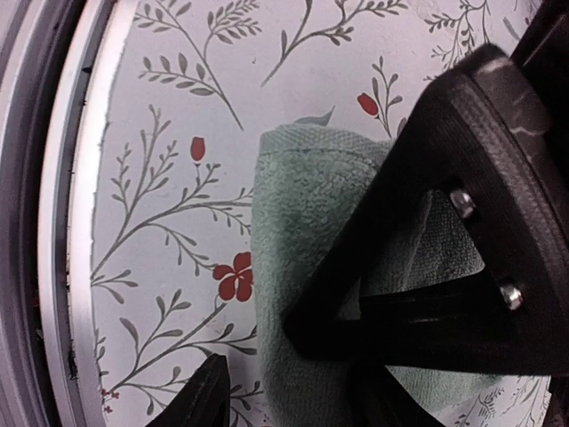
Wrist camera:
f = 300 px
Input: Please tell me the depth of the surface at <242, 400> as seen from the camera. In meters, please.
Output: Around 0.112 meters
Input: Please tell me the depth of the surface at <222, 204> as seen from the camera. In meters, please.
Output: Around 0.106 meters
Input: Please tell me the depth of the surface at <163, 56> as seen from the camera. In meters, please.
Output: Around 0.098 meters
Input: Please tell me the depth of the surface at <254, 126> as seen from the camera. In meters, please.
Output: Around 0.107 meters
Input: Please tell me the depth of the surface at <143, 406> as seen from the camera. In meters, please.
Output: Around 0.103 meters
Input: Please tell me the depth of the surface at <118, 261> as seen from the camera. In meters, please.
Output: Around 0.099 meters
